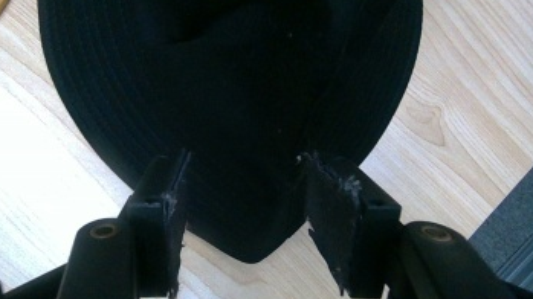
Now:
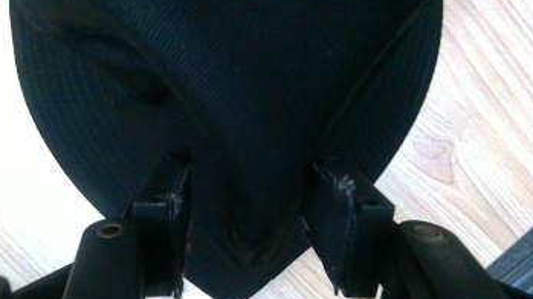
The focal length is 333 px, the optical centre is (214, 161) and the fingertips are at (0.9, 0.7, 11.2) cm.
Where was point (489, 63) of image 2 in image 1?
[464, 38]
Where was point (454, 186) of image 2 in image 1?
[445, 148]
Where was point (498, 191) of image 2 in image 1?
[484, 152]
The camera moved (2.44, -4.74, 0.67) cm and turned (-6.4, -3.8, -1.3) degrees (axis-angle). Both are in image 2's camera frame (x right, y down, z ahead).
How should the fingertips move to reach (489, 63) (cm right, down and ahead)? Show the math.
Same point in image 1: (464, 38)
Lens distortion: small
Corrected for the turn = (464, 38) rotated by (6.4, 3.8, 1.3) degrees = (518, -8)
Shift in y = -8 - 63 = -71 px
Pixels from centre = -8 - 161 = -169 px
Depth = (focal length × move down - pixels from centre × move ahead) / shift = (333 × (-4.74) - (-169) × 0.67) / (-71) = (-1578.42 - (-113.23)) / (-71) = -1465.19 / (-71) = 20.6 cm
Right of the camera ≈ 17.2 cm
Down from the camera ≈ -6.2 cm
Offset = (right, down, depth) - fingertips = (17.2, -6.2, 20.6) - (0.9, 0.7, 11.2) = (16.3, -6.9, 9.4) cm
Between the fingers? no
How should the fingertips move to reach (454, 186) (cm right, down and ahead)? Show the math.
Same point in image 1: (445, 148)
Lens distortion: small
Corrected for the turn = (445, 148) rotated by (6.4, 3.8, 1.3) degrees = (483, 115)
Shift in y = 115 - 186 = -71 px
Pixels from centre = 115 - 161 = -46 px
Depth = (focal length × move down - pixels from centre × move ahead) / shift = (333 × (-4.74) - (-46) × 0.67) / (-71) = (-1578.42 - (-30.82)) / (-71) = -1547.6 / (-71) = 21.8 cm
Right of the camera = (x - centre x) × depth / focal length = (454 - 214) × 21.8 / 333 = 15.7 cm
Down from the camera = (y - centre y) × depth / focal length = (186 - 161) × 21.8 / 333 = 1.6 cm
Offset = (right, down, depth) - fingertips = (15.7, 1.6, 21.8) - (0.9, 0.7, 11.2) = (14.8, 0.9, 10.6) cm
Between the fingers? no
